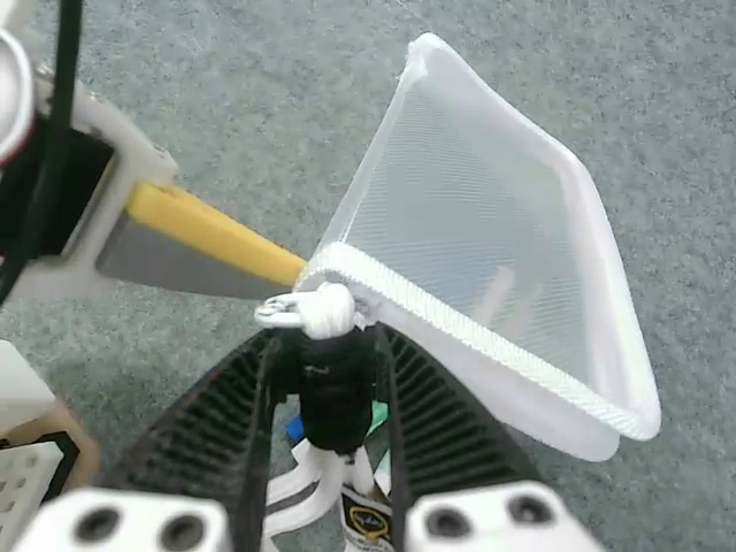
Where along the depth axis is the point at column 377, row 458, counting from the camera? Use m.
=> 0.264 metres
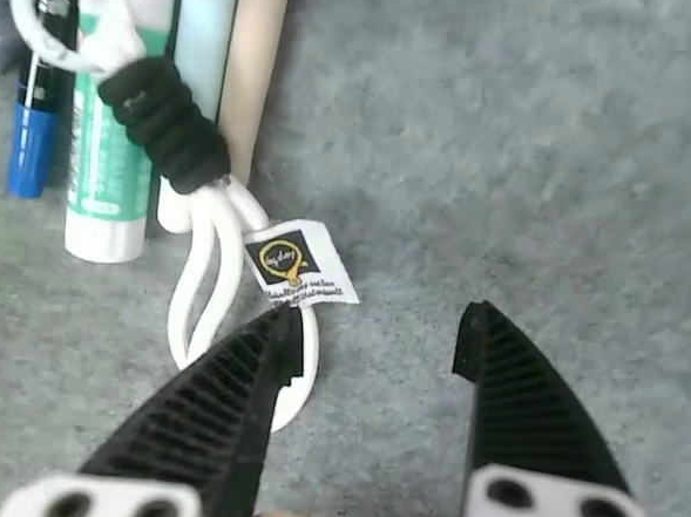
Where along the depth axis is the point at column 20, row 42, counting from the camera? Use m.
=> 0.129 metres
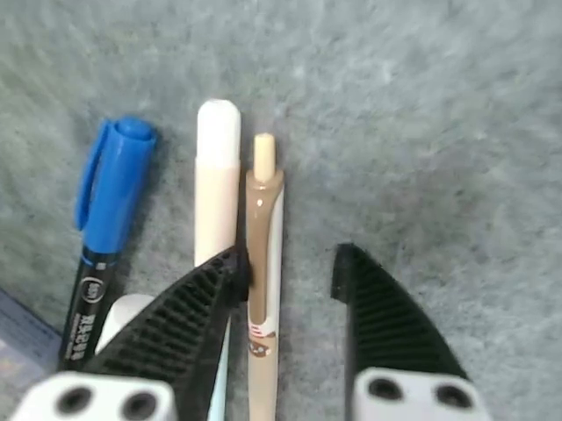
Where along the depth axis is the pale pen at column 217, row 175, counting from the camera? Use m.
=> 0.104 metres
